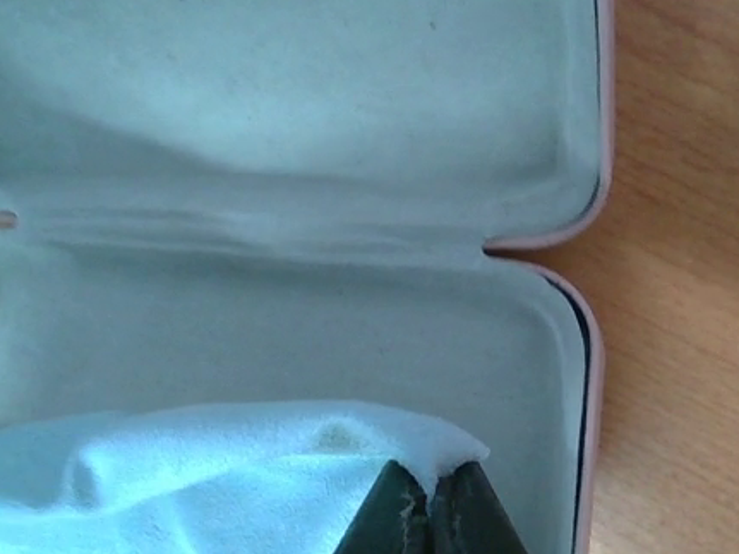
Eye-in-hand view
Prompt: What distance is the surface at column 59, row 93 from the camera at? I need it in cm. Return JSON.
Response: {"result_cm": 15.3}

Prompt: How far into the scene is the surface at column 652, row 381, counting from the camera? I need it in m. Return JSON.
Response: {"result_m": 0.125}

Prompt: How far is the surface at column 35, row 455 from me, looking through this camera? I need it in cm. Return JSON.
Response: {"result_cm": 12.7}

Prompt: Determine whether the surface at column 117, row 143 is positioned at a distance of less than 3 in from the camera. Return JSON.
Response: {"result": false}

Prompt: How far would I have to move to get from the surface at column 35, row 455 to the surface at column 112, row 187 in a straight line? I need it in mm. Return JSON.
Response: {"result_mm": 62}

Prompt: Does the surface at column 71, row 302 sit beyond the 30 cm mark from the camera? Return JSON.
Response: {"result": false}

